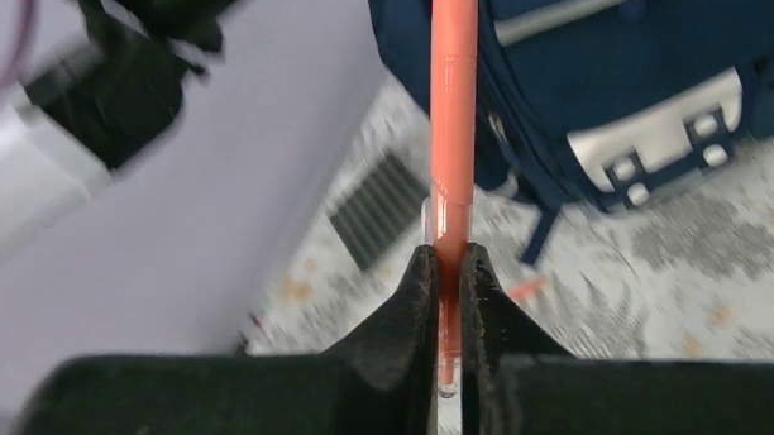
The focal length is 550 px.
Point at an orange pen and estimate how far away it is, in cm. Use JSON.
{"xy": [454, 47], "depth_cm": 13.1}
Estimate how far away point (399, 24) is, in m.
0.33
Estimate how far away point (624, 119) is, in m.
0.34
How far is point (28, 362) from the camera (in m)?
0.62
